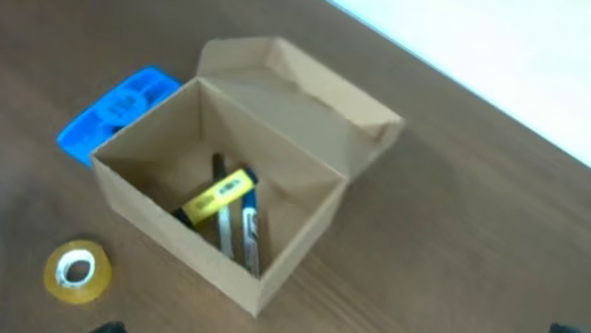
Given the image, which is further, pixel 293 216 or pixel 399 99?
pixel 399 99

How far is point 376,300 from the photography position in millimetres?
456

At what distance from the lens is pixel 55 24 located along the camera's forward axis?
0.62 metres

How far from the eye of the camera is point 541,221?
0.54 m

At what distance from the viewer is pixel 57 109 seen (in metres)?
0.54

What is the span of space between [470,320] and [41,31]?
647 mm

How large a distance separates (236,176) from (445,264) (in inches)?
10.30

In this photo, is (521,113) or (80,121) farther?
(521,113)

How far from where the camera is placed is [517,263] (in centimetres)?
50.2

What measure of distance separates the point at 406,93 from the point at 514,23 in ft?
0.56

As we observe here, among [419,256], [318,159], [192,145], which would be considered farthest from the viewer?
[192,145]

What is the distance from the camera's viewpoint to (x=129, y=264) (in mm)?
449

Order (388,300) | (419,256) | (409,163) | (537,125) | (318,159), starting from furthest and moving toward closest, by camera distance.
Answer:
(537,125) > (409,163) > (419,256) > (388,300) > (318,159)

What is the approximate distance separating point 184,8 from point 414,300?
52.8cm

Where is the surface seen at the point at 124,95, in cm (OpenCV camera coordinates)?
(-19.8, -8.3, 53.4)

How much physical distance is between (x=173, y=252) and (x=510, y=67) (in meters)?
0.51

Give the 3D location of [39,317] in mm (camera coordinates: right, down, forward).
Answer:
(-232, 138, 412)

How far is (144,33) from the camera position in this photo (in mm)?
633

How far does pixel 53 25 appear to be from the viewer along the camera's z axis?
0.62m

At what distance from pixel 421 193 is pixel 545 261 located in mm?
177

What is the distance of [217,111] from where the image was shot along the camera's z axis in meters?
0.48

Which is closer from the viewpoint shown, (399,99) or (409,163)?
(409,163)

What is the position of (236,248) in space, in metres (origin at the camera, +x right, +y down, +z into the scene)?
(-0.062, 0.088, 0.467)
